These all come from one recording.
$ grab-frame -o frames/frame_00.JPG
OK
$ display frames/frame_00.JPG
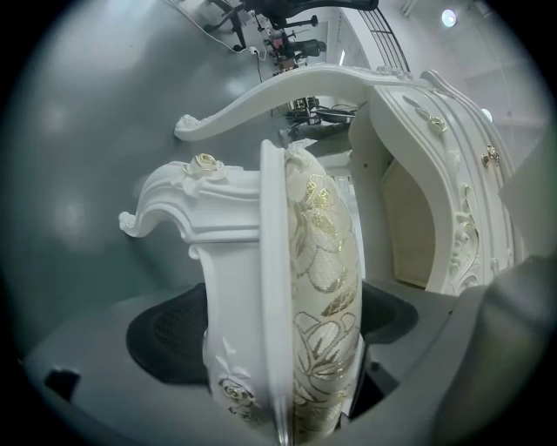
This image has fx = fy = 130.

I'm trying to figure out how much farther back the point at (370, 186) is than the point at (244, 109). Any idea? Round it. approximately 12 centimetres
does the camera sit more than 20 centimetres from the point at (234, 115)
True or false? true
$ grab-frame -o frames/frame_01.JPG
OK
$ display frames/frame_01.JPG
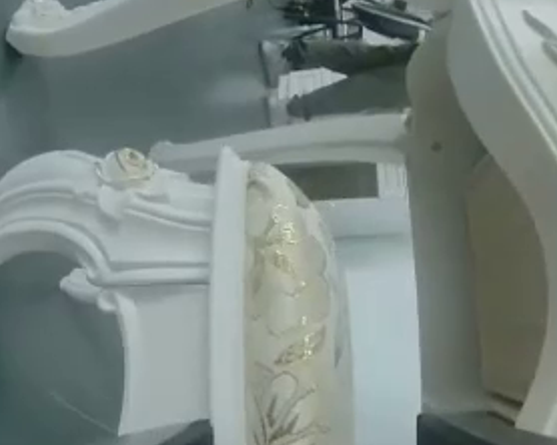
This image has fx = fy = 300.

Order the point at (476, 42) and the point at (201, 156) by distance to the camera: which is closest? the point at (476, 42)
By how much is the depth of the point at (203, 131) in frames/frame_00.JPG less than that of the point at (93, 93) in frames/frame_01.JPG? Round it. 21 centimetres
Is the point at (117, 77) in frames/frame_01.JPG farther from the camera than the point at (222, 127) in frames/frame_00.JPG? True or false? true
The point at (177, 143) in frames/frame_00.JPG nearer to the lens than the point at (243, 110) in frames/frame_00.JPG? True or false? false
